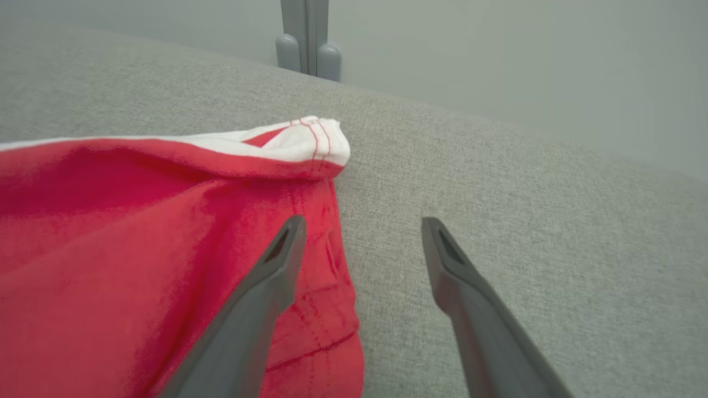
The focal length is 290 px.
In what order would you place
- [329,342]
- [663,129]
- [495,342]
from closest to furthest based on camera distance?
[495,342]
[329,342]
[663,129]

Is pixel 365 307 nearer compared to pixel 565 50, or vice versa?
pixel 365 307

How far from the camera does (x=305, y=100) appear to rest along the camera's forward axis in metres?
0.217

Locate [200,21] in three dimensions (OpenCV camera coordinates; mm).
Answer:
(-262, -304, 490)

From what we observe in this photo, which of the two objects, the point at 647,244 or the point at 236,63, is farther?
the point at 236,63

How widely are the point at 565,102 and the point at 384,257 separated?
1.698 ft

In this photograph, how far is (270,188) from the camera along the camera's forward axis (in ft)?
0.497

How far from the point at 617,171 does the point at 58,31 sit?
0.474m

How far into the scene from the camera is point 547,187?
0.197 metres

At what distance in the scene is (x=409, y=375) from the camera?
120mm

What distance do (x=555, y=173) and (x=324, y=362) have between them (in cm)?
20.0

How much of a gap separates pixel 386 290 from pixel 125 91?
0.213 m

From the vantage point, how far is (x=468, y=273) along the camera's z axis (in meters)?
0.078

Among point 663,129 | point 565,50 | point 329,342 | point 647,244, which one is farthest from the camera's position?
point 663,129

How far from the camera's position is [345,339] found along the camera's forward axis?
0.123 metres

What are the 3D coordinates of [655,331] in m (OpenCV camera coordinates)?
(0.159, 0.070, 0.147)

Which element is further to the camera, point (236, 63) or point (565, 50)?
point (565, 50)

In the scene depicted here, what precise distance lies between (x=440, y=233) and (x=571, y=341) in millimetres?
105

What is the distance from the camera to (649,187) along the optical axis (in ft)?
0.723

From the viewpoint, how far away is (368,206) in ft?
0.539

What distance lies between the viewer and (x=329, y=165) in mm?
144

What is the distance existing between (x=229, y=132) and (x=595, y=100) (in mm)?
570

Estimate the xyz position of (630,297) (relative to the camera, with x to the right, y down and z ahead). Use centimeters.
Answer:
(15.2, 5.4, 15.6)
